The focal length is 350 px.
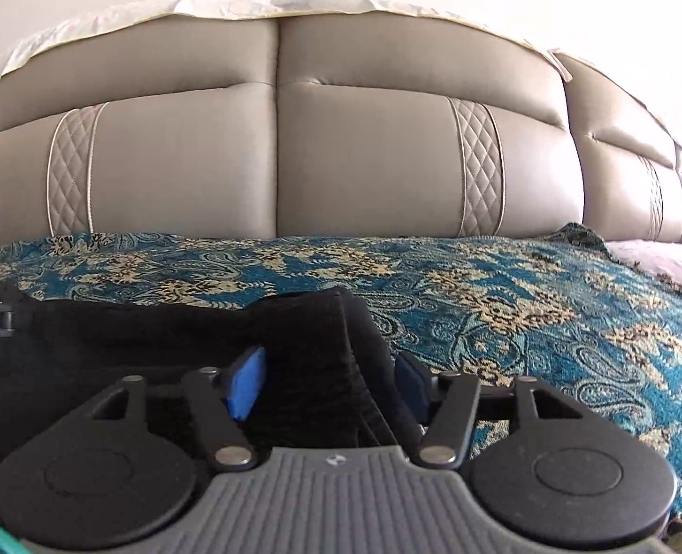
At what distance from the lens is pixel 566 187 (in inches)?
23.10

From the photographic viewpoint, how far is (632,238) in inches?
25.62

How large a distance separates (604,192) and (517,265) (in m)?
0.508

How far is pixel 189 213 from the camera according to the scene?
0.458m

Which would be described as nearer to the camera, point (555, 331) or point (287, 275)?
point (555, 331)

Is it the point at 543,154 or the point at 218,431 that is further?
the point at 543,154

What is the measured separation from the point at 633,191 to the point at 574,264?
52.9cm

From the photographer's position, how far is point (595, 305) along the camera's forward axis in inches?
10.76

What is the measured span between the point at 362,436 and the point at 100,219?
1.607 feet

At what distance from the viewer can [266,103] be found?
0.489 m

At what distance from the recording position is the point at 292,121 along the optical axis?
0.493 metres

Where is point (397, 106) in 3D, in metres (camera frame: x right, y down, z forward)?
(0.090, -0.270, 0.506)

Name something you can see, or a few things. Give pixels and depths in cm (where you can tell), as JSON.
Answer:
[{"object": "grey padded headboard", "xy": [274, 158], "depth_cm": 49.1}, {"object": "bedspread", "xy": [551, 310], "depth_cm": 26.2}, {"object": "pants", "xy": [176, 338]}]

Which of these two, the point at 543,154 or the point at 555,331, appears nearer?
the point at 555,331

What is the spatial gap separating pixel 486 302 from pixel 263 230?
0.342m

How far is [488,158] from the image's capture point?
0.529 metres

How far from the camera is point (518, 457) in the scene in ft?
0.171

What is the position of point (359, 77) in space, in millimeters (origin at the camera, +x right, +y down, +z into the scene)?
(31, -327, 511)
